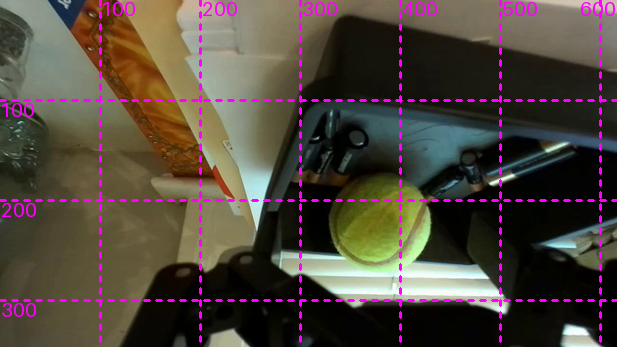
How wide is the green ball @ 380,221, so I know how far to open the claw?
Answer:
6.2 cm.
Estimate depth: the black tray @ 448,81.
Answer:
11.4 cm.
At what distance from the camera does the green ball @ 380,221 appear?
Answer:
20.4 cm.
